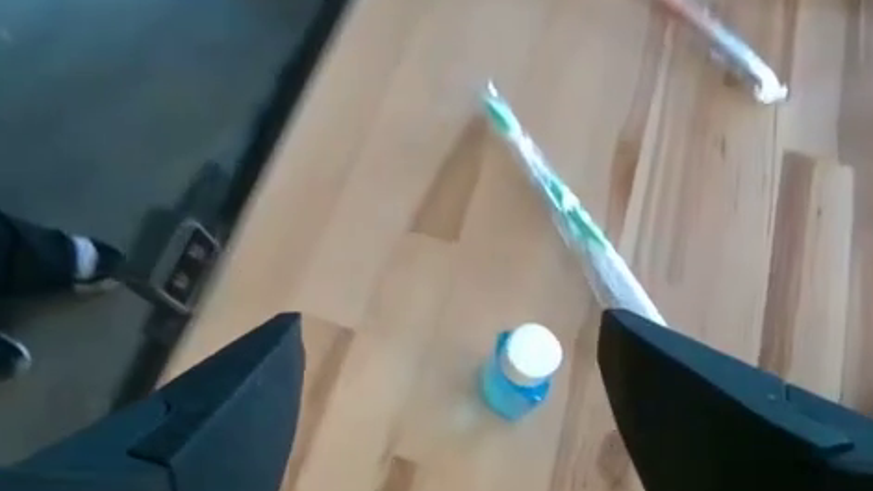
**Question:** So which is further, the toothbrush located at x=618, y=288 or the white cap located at x=531, y=360?
**Answer:** It's the toothbrush.

**Question:** Jaw opening for the white cap located at x=531, y=360?
**Answer:** Roughly 23mm.

